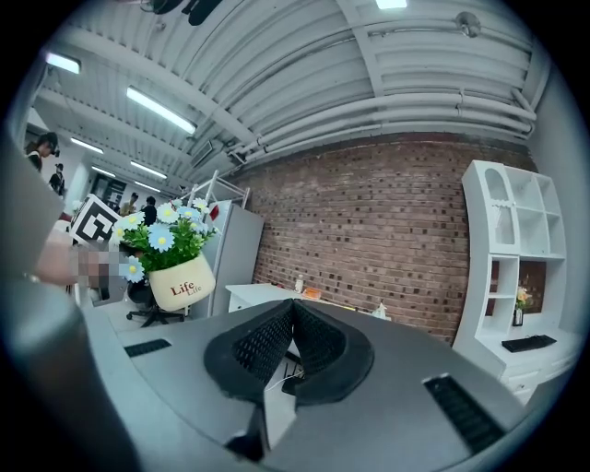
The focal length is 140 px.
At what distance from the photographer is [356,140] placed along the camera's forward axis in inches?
52.81

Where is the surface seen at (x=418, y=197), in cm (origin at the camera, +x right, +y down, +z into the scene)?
(104.2, -30.6, 92.4)

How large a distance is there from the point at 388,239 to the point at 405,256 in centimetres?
19.4

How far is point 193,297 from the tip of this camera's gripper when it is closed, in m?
0.202

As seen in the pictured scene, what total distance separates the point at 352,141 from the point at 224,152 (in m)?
2.066

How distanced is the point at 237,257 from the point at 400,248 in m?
1.568

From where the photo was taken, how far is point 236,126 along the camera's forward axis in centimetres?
165.1

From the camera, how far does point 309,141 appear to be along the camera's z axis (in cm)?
149.4

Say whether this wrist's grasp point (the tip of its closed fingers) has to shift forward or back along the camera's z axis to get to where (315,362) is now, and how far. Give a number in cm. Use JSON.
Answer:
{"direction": "back", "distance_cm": 3.5}

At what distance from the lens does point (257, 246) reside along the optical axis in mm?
1710

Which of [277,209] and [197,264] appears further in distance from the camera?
[277,209]

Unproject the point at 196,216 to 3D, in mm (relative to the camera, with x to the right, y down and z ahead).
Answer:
(-158, -29, 198)

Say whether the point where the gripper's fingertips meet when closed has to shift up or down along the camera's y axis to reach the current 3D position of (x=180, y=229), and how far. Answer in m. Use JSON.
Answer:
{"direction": "up", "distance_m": 0.061}

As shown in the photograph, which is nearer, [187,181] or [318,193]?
[318,193]

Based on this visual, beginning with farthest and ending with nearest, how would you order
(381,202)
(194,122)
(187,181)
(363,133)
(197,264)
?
(187,181), (194,122), (363,133), (381,202), (197,264)

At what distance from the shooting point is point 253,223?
1610mm

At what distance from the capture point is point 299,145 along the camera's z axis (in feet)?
5.172

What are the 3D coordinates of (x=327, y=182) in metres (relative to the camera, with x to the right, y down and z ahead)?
(0.357, -0.556, 1.445)

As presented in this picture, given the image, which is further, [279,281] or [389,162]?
[279,281]

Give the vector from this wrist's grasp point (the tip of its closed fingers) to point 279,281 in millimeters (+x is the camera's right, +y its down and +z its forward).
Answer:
(-163, 484, 1415)

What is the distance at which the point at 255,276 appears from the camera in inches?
68.54

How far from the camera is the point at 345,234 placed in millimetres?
1236

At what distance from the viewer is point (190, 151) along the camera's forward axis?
247.5cm

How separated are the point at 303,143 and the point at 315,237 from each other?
1.163 m

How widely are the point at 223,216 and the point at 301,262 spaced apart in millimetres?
940

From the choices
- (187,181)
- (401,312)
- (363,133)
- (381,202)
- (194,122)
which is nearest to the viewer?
(401,312)

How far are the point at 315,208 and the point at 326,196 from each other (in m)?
0.172
